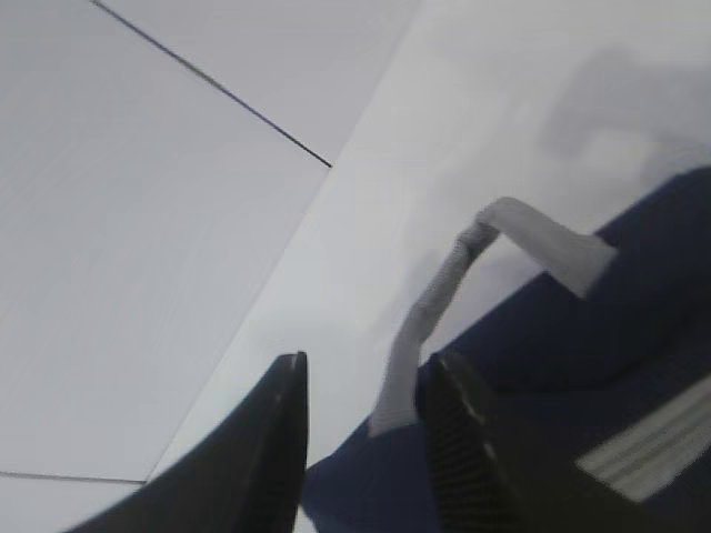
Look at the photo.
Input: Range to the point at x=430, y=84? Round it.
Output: The point at x=430, y=84 sits about 55 centimeters away.
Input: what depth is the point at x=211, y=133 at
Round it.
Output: About 49 centimeters from the camera.
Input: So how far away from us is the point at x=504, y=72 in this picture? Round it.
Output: I'd estimate 50 centimeters.
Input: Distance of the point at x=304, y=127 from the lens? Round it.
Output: 55 centimeters, roughly.
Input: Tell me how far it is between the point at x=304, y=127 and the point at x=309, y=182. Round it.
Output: It comes to 6 centimeters.
